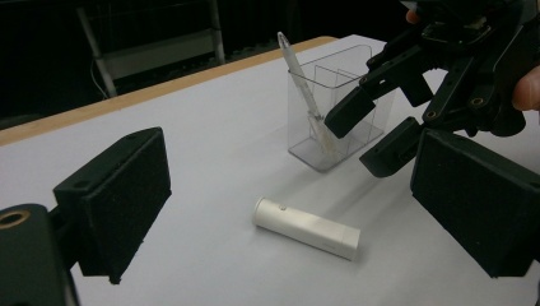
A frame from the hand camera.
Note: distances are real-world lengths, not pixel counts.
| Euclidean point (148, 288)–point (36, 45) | 175.6cm. |
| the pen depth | 27.1cm. |
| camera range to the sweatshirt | Sweatshirt not visible. |
